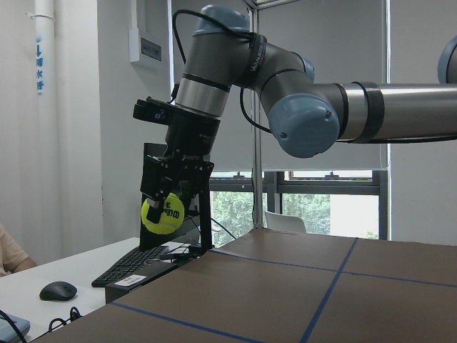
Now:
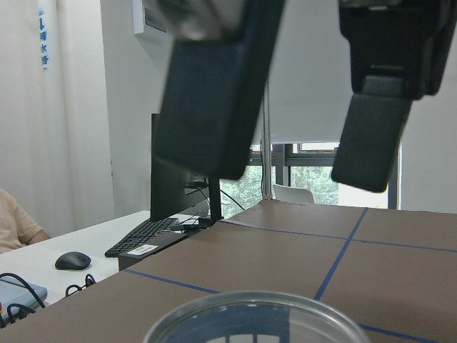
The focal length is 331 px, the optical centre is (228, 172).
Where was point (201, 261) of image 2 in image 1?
[189, 294]
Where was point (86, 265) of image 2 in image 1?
[71, 296]
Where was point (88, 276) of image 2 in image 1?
[73, 309]
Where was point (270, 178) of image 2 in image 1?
[261, 206]
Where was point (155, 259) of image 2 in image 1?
[143, 290]
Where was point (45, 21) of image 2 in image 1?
[42, 48]
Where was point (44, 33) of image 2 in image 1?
[41, 59]
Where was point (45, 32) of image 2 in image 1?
[41, 58]
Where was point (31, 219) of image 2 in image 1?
[18, 246]
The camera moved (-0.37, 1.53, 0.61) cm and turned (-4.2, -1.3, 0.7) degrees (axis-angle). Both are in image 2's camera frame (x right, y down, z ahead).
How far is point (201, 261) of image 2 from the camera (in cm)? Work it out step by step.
Same point in image 1: (189, 294)
Lens distortion: small
Corrected for the turn = (189, 294) rotated by (4.2, 1.3, -0.7) degrees = (199, 267)
Parallax in y = 267 - 261 = 6 px, too small to triangulate
Estimated depth ≈ 74.7 cm
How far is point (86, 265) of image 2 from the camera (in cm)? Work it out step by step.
Same point in image 1: (71, 296)
Lens distortion: small
Corrected for the turn = (71, 296) rotated by (4.2, 1.3, -0.7) degrees = (85, 270)
Parallax in y = 270 - 265 = 5 px, too small to triangulate
Estimated depth ≈ 98.3 cm
